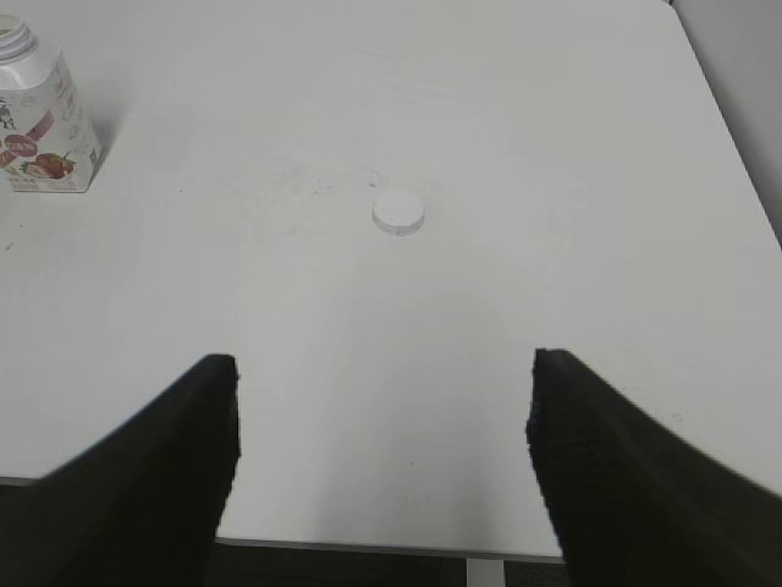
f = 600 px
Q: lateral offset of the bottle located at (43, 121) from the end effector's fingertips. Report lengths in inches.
left 8.6 inches
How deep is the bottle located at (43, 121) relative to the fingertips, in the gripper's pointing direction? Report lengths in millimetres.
303 millimetres
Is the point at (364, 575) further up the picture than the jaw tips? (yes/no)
no
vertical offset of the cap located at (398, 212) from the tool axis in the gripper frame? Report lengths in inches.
down 2.8 inches
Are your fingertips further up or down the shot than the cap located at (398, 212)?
down
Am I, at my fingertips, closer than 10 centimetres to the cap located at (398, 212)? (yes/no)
no
